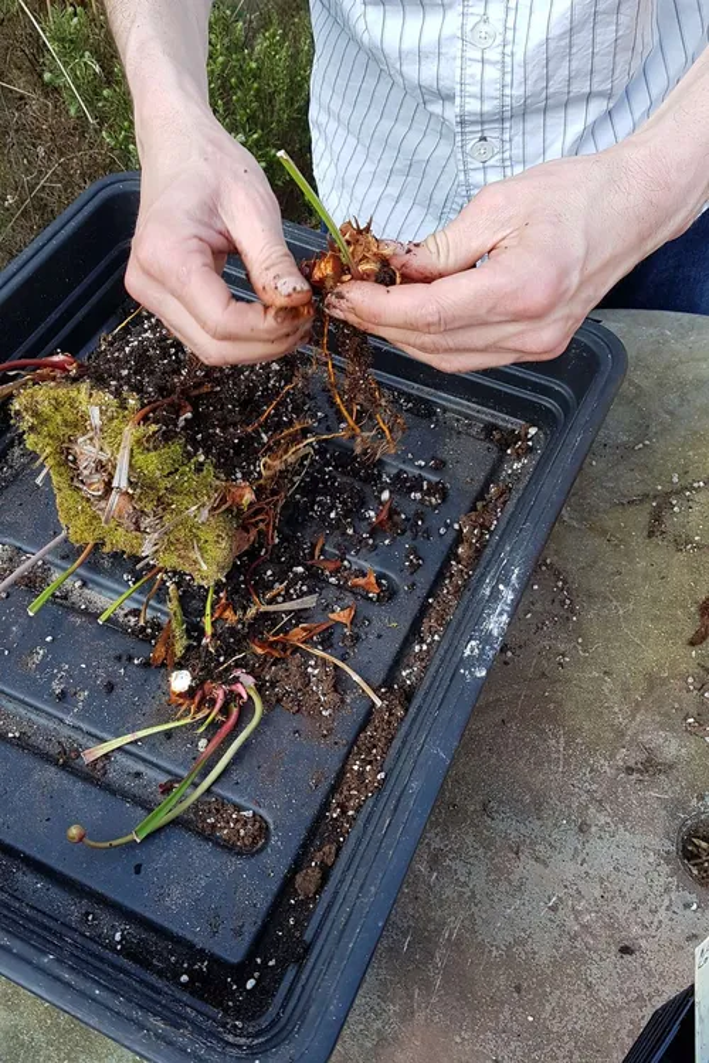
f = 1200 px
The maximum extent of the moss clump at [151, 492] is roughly 13 cm.
